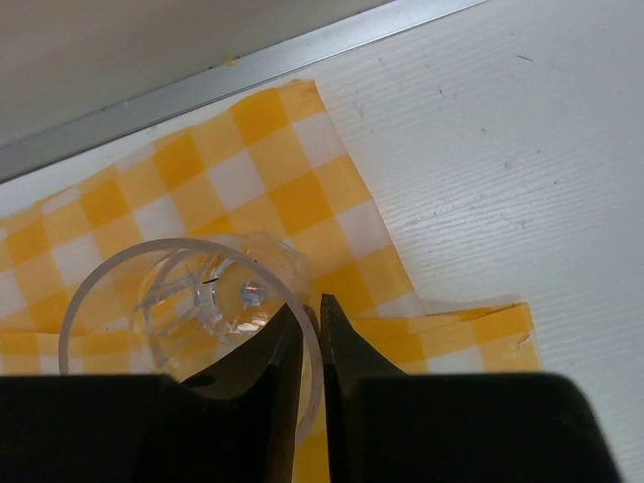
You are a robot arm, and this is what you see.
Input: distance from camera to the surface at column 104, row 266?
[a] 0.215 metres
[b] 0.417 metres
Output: [a]
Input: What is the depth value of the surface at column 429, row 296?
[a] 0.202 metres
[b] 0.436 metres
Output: [a]
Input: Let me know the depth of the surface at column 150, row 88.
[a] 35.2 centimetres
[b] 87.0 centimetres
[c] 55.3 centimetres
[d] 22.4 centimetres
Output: [d]
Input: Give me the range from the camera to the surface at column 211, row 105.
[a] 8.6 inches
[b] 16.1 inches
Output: [a]
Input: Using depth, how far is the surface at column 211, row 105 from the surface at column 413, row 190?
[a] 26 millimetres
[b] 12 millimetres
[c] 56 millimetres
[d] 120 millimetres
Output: [d]
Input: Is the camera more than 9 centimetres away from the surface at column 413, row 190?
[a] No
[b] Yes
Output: [b]
